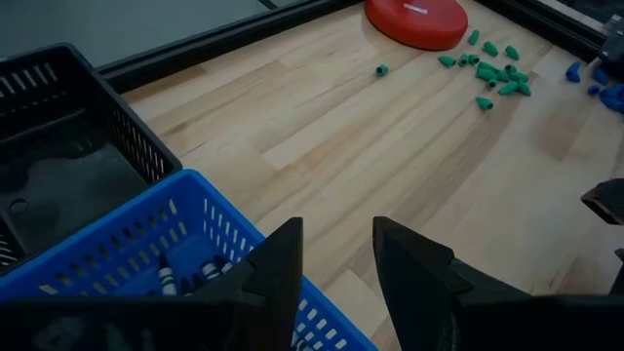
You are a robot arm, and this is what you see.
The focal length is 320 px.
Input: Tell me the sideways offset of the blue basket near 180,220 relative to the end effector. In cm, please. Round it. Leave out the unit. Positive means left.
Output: 10
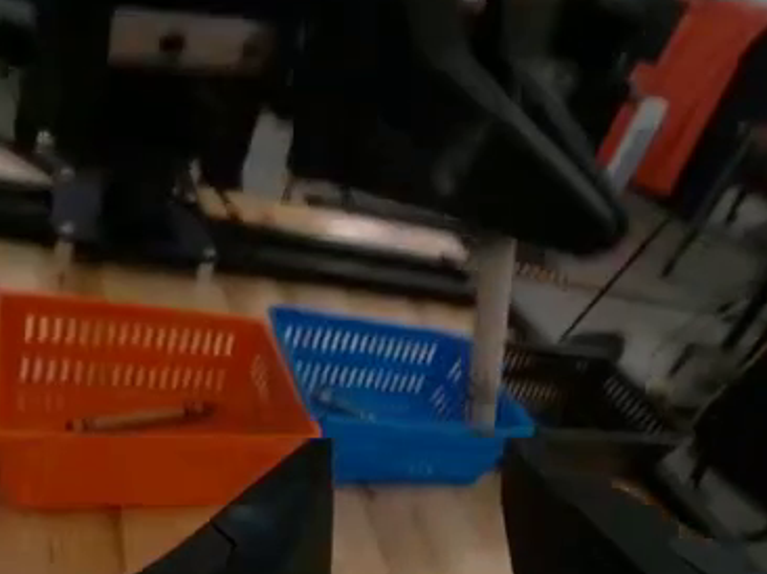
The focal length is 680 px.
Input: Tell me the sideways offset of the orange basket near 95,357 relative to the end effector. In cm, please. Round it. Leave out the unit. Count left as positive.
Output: 16
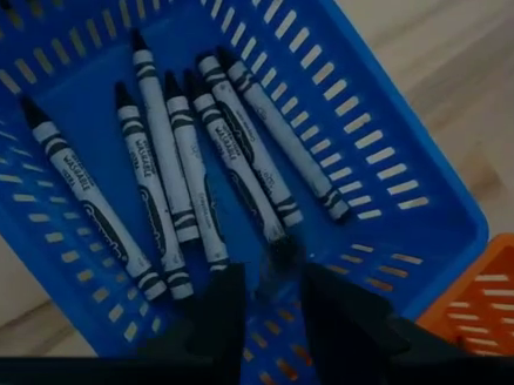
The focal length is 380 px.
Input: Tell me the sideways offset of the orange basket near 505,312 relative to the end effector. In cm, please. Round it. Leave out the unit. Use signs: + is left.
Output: -9
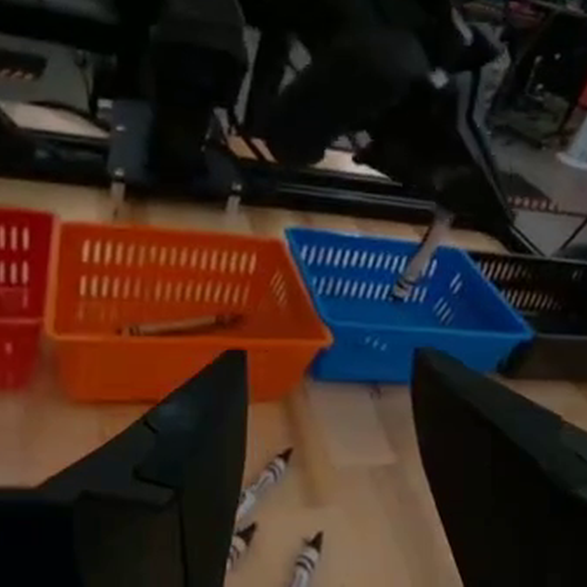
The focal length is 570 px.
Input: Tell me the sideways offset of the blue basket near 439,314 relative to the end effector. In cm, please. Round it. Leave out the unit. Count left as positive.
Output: -12
